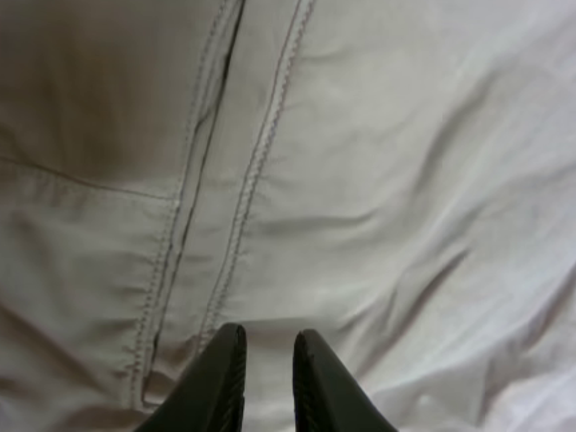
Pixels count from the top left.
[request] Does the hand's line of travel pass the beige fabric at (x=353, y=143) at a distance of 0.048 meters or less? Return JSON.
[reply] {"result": true}
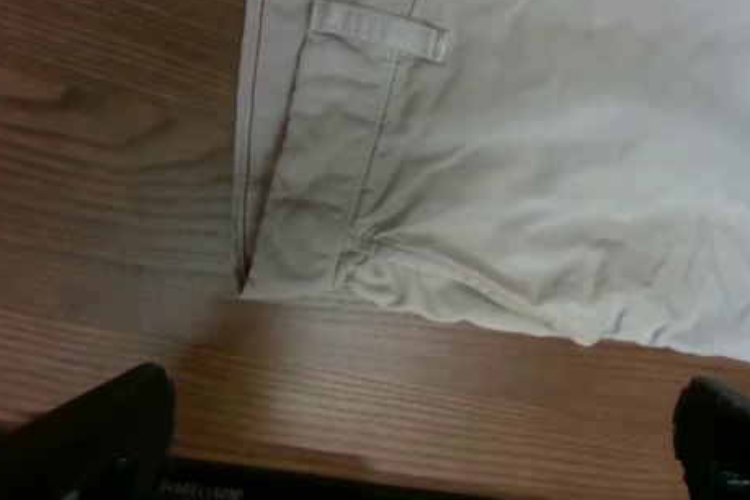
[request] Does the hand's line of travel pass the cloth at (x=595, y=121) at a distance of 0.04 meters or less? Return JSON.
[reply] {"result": false}
